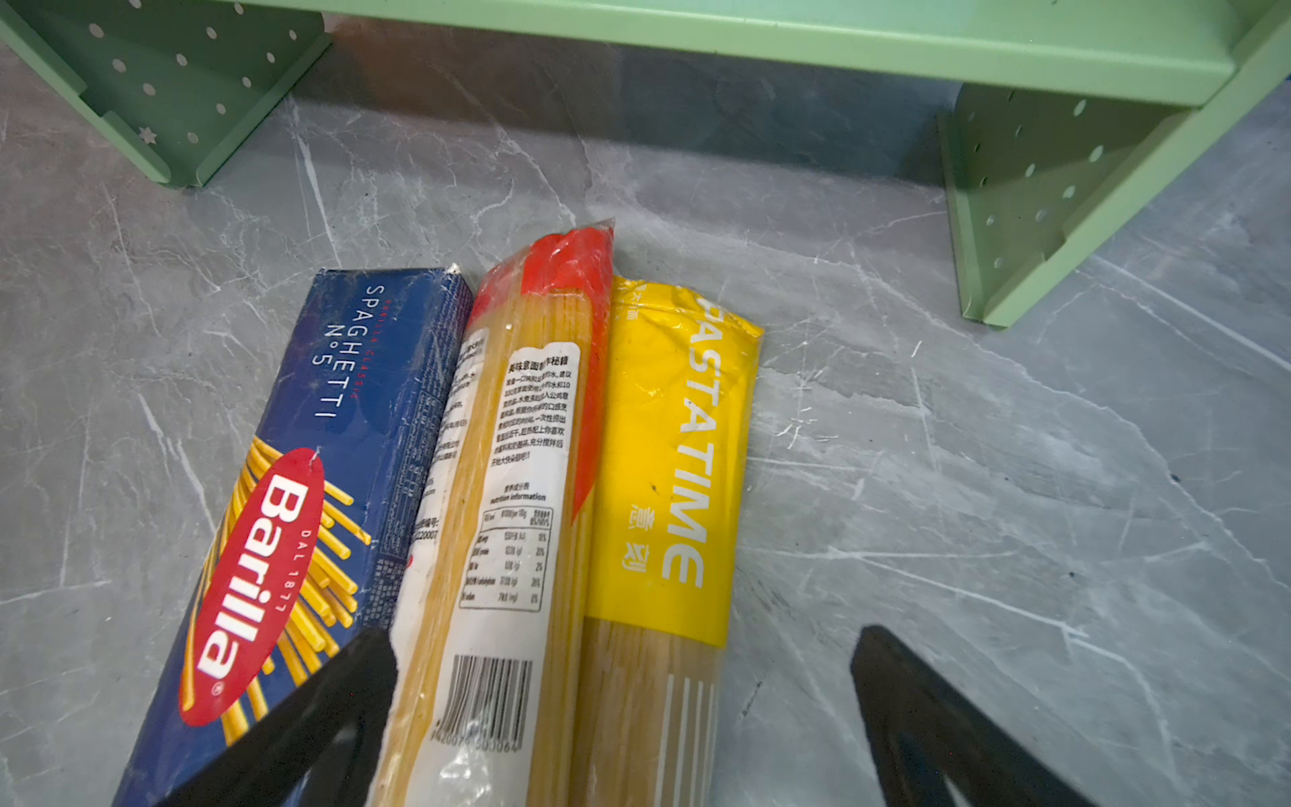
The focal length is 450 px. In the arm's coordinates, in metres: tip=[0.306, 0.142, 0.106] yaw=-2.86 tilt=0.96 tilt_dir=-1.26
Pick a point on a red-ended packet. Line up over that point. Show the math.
Red-ended packet: pixel (486, 634)
Where the gripper would land: (631, 650)
Offset right in the image ≈ -0.044 m
Offset up in the image ≈ 0.004 m
Image right, in the arm's axes = (cos(yaw), sin(yaw)) = (cos(-2.86), sin(-2.86)) = (-0.961, -0.278)
Image up, in the arm's axes = (-sin(yaw), cos(yaw)) = (0.278, -0.961)
Move = offset right × image right + offset up × image up = -0.044 × (-0.961, -0.278) + 0.004 × (0.278, -0.961) = (0.043, 0.008) m
Goal = tip + move = (0.306, 0.142) + (0.043, 0.008) = (0.349, 0.150) m
Length of the move = √(0.043² + 0.008²) = 0.044 m
Lined up already (within 0.02 m)? 0.044 ≥ 0.02, so no
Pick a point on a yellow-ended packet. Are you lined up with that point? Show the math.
Yellow-ended packet: pixel (683, 348)
Where the gripper would land: (631, 650)
Offset right in the image ≈ 0.023 m
Offset up in the image ≈ 0.113 m
Image right, in the arm's axes = (cos(yaw), sin(yaw)) = (cos(-2.86), sin(-2.86)) = (-0.961, -0.278)
Image up, in the arm's axes = (-sin(yaw), cos(yaw)) = (0.278, -0.961)
Move = offset right × image right + offset up × image up = 0.023 × (-0.961, -0.278) + 0.113 × (0.278, -0.961) = (0.009, -0.115) m
Goal = tip + move = (0.306, 0.142) + (0.009, -0.115) = (0.315, 0.027) m
Length of the move = √(0.009² + (-0.115)²) = 0.115 m
Lined up (within 0.02 m)? 0.115 ≥ 0.02, so no
